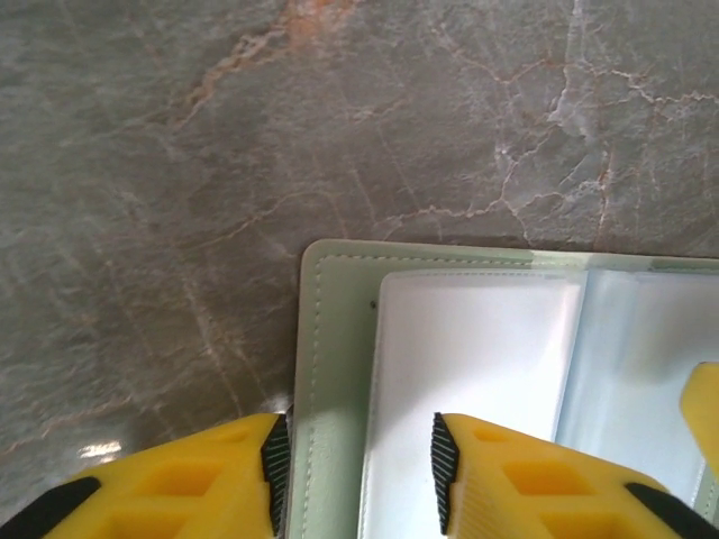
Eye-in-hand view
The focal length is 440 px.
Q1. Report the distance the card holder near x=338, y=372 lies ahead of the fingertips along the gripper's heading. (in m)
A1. 0.013 m

